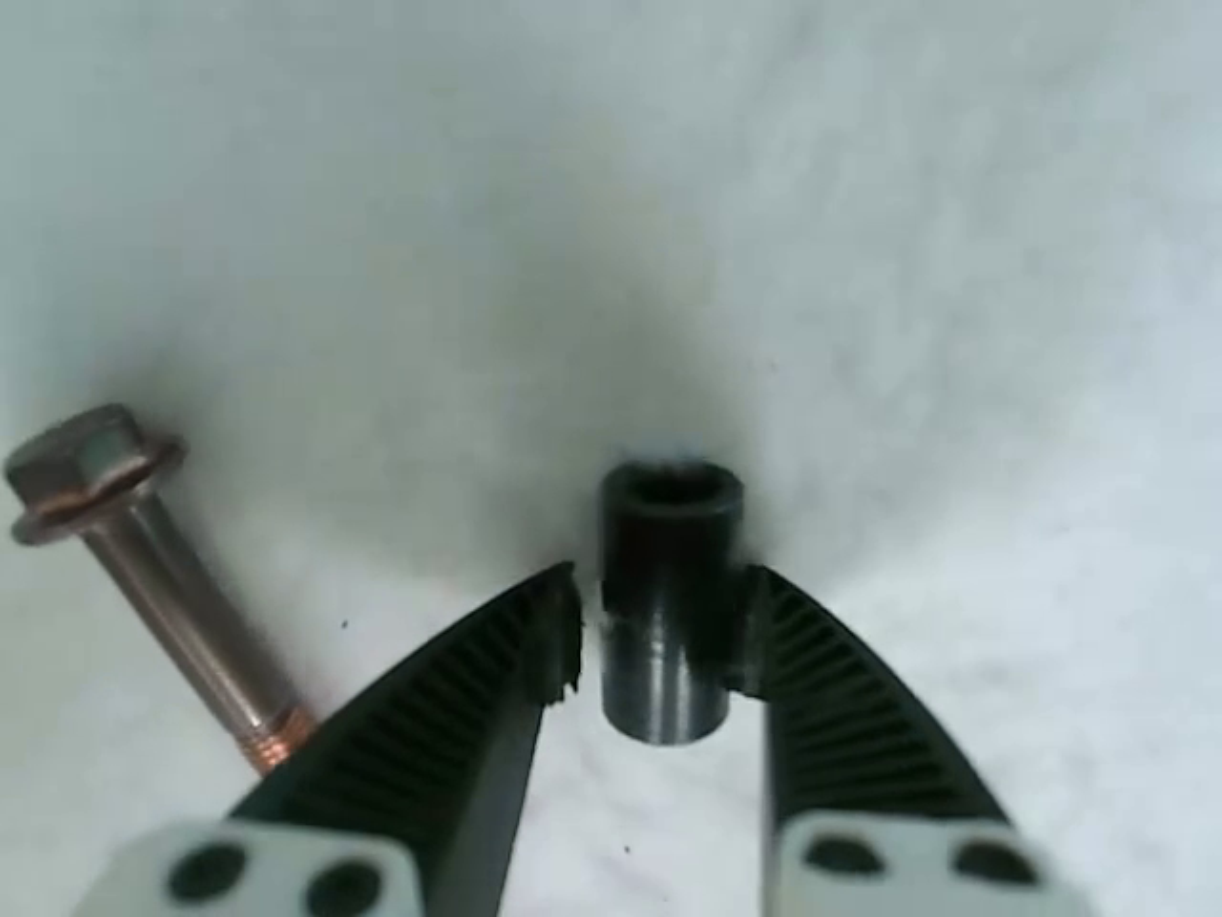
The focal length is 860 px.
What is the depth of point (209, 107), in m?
0.097
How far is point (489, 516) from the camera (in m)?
0.116
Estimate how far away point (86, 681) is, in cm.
12.2
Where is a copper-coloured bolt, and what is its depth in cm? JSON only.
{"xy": [168, 575], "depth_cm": 10.8}
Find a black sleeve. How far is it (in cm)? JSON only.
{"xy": [673, 640], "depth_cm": 10.9}
